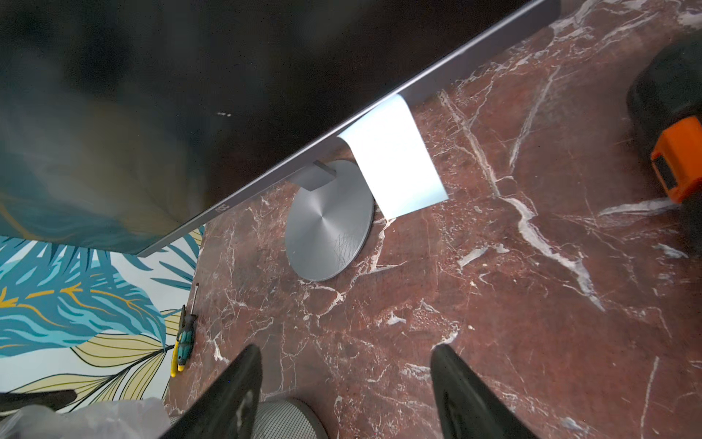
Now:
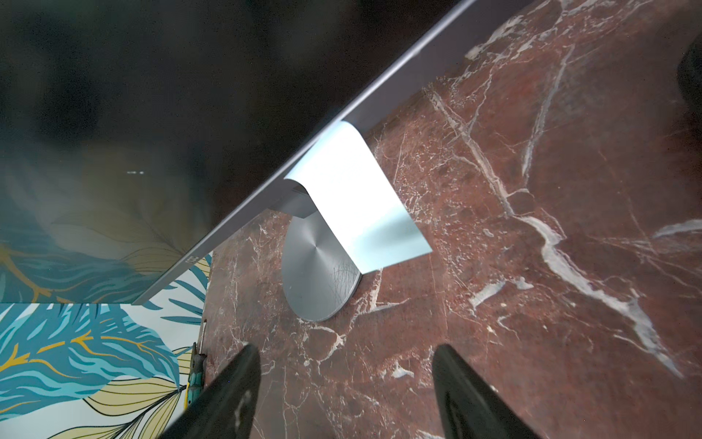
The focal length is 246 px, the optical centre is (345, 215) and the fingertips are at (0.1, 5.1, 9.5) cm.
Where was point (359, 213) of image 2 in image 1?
[398, 173]
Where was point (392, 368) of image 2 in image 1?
[387, 317]
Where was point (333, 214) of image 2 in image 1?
[372, 170]
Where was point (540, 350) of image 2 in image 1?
[509, 297]
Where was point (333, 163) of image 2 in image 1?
[382, 128]
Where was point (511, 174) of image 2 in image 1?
[500, 164]
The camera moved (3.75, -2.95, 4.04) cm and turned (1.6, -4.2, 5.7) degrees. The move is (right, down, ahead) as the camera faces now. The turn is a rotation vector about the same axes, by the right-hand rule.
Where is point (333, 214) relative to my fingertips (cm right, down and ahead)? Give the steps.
Same point in image 1: (372, 170)
Lens distortion: small
Corrected for the turn = (372, 170) rotated by (-1.6, 4.2, -5.7) degrees = (386, 173)
Shift in x = 386 - 333 = 53 px
Pixels from centre = 386 - 345 = 41 px
Depth = (focal length * move right - pixels from centre * move ahead) / shift = (246 * 3.75 - 41 * 4.04) / 53 = (922.5 - 165.64) / 53 = 756.86 / 53 = 14.3 cm
Right of the camera = (x - centre x) * depth / focal length = (333 - 345) * 14.3 / 246 = -0.7 cm
Down from the camera = (y - centre y) * depth / focal length = (214 - 215) * 14.3 / 246 = -0.1 cm
Offset = (right, down, depth) - fingertips = (-0.7, -0.1, 14.3) - (0.1, 5.1, 9.5) = (-0.8, -5.2, 4.8) cm
Between the fingers? no
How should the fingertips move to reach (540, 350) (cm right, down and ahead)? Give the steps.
Same point in image 1: (509, 297)
Lens distortion: small
Corrected for the turn = (509, 297) rotated by (-1.6, 4.2, -5.7) degrees = (546, 291)
Shift in y = 291 - 350 = -59 px
Pixels from centre = 291 - 215 = 76 px
Depth = (focal length * move down - pixels from centre * move ahead) / shift = (246 * (-2.95) - 76 * 4.04) / (-59) = (-725.7 - 307.04) / (-59) = -1032.74 / (-59) = 17.5 cm
Right of the camera ~ 13.9 cm
Down from the camera ~ 8.9 cm
Offset = (right, down, depth) - fingertips = (13.9, 8.9, 17.5) - (0.1, 5.1, 9.5) = (13.8, 3.8, 8.0) cm
Between the fingers? no
